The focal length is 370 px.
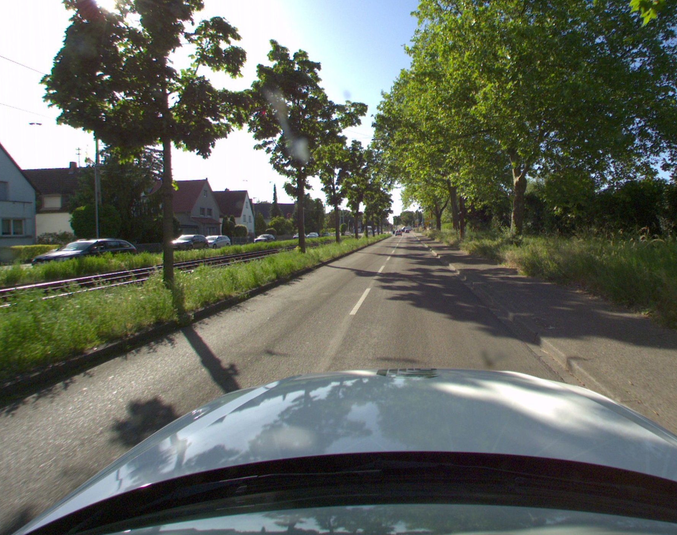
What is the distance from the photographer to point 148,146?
737 centimetres

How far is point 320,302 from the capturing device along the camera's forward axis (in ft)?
26.7

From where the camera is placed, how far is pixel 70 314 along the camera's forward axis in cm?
613

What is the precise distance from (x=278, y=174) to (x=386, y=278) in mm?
9609

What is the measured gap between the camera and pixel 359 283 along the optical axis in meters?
10.6

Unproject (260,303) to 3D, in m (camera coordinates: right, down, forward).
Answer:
(-1.58, 0.73, 8.49)

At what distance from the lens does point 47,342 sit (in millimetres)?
5114

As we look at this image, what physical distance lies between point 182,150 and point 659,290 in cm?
990

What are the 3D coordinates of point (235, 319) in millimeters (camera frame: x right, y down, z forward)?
(-1714, 875, 7001)

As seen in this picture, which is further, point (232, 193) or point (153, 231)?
point (232, 193)

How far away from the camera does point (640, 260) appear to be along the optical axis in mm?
5466

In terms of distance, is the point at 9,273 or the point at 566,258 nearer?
the point at 566,258

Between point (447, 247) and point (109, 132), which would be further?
point (447, 247)

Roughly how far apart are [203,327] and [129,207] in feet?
120

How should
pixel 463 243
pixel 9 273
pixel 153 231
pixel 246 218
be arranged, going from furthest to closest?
pixel 246 218 > pixel 153 231 > pixel 463 243 > pixel 9 273

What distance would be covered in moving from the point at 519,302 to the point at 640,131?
12.4 meters

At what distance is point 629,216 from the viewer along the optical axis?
14779 mm

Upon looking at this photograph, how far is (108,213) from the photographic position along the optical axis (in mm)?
33034

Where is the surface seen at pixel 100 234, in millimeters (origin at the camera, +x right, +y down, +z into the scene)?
(-18353, -2826, 32728)

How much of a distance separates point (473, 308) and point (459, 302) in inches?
27.3

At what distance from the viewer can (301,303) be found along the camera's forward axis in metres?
8.14

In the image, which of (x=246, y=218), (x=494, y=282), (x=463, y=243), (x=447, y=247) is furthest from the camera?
(x=246, y=218)

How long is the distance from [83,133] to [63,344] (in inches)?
194
